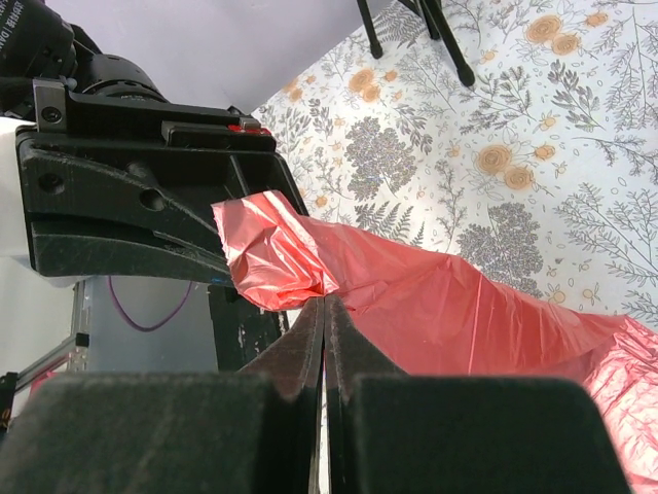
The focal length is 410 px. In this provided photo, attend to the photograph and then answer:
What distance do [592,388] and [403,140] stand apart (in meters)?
0.371

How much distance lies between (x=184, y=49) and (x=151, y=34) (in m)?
0.057

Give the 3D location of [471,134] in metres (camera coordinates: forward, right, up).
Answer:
(0.507, 0.179, 0.148)

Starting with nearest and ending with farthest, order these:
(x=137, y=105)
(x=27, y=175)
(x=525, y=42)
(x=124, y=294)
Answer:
(x=27, y=175) → (x=137, y=105) → (x=525, y=42) → (x=124, y=294)

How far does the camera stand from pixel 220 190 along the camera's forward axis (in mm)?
182

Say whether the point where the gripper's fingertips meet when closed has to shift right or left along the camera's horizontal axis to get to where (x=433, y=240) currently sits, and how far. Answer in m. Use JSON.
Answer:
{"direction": "right", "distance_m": 0.127}

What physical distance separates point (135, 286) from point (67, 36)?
28.40 inches

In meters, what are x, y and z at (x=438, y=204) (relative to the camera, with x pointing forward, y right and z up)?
(0.501, 0.135, 0.059)

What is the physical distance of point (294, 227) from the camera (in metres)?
0.159

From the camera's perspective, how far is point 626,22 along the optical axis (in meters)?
0.443

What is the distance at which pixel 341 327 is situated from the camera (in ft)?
0.357

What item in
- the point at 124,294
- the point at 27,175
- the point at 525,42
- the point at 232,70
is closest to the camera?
the point at 27,175

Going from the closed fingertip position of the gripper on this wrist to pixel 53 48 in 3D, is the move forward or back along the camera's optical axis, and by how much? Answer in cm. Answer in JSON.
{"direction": "forward", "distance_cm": 4.1}

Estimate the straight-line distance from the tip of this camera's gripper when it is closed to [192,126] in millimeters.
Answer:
95

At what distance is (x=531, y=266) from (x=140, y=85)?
38.6cm

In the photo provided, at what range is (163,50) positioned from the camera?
27.58 inches

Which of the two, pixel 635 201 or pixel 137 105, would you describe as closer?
pixel 137 105

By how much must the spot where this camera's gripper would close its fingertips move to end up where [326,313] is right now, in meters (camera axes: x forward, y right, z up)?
(-0.025, 0.000, 0.000)

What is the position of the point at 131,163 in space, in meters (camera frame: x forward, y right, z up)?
(0.155, -0.077, 0.034)

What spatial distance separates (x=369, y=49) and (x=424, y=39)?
0.098m

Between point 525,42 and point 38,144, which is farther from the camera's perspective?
point 525,42

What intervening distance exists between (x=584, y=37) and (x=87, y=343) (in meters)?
1.022

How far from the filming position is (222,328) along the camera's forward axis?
64.7 cm

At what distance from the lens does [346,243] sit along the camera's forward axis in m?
0.168

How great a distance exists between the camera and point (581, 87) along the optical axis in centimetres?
44.8

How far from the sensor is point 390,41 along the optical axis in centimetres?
64.3

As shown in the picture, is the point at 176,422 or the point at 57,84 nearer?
the point at 176,422
